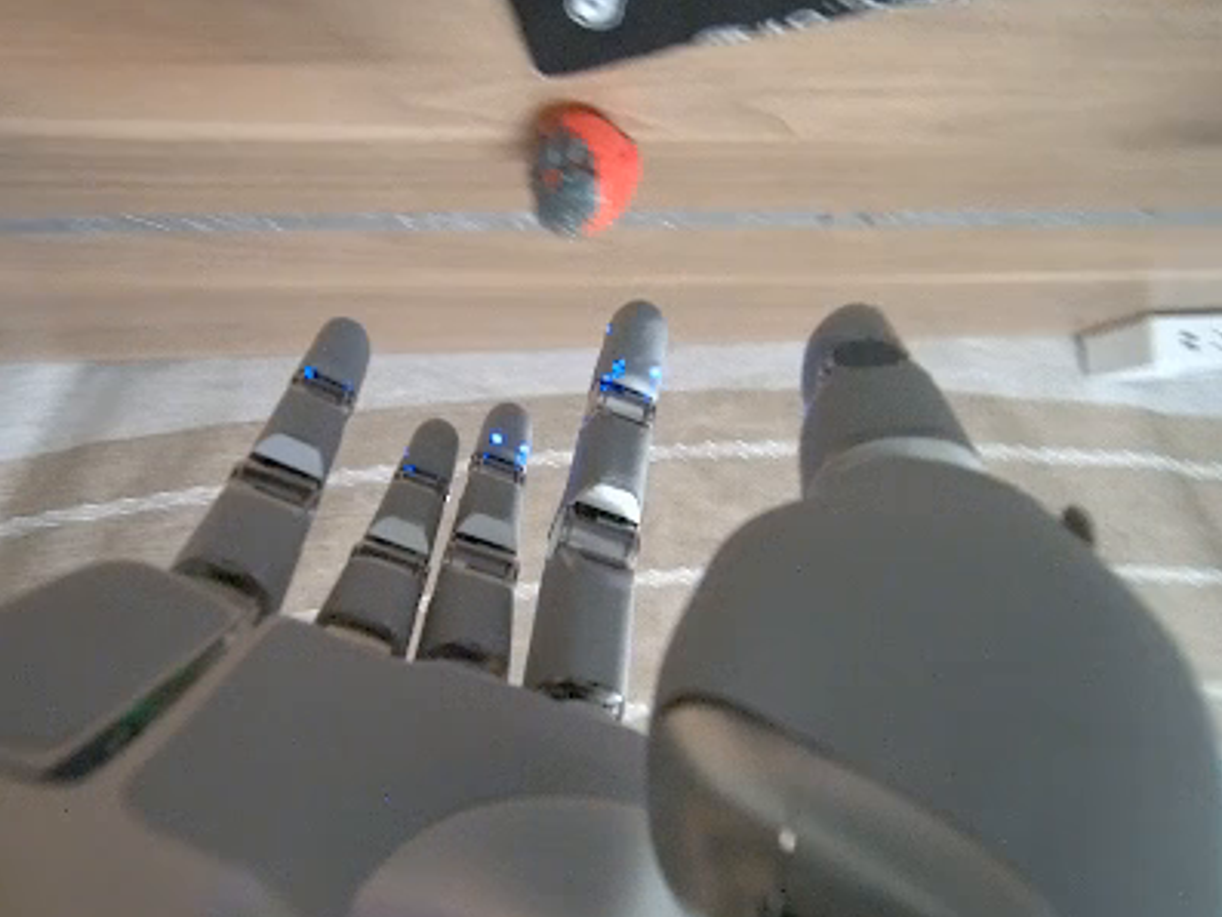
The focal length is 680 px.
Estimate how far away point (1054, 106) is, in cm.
28.5
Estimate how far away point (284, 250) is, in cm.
37.5
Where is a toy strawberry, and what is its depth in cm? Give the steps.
Position in the image: (586, 167)
Edge pixels: (527, 169), (641, 169)
Apparent size = 641 - 527 = 114 px
Actual size ~ 4.7 cm
Depth = focal length * actual size / apparent size = 680 * 4.7 / 114 = 28.0 cm
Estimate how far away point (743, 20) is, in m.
0.207
